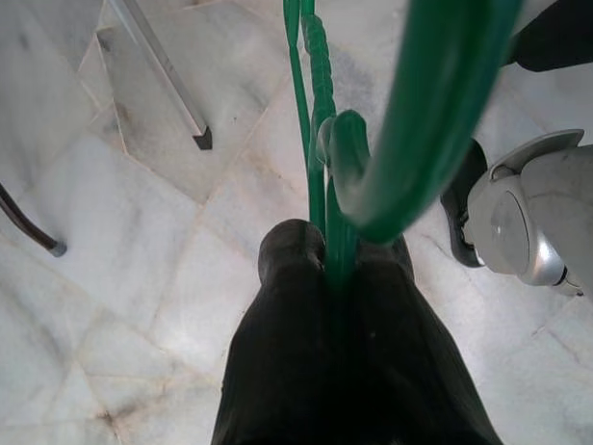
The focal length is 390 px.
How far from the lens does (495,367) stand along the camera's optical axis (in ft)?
2.039

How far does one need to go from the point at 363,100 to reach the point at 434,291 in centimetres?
31.9

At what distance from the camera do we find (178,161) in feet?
2.080

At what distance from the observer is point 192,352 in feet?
2.324

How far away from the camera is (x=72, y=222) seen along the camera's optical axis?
2.266 feet

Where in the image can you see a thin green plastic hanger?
(322, 118)

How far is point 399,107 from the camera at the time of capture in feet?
0.260

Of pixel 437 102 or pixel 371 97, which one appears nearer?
pixel 437 102

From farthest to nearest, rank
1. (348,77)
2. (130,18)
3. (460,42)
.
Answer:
(348,77), (130,18), (460,42)

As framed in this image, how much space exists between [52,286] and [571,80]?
92.9 cm

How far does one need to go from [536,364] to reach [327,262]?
2.254ft

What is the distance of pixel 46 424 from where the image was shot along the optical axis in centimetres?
82.5

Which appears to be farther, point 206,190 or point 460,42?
point 206,190

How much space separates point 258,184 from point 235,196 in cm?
4.4

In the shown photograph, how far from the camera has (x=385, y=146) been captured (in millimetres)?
82

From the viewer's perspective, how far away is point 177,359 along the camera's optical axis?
719 mm

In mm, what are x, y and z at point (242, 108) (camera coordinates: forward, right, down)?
(598, -84, -175)

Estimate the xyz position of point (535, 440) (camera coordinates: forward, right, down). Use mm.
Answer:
(622, 393, 358)
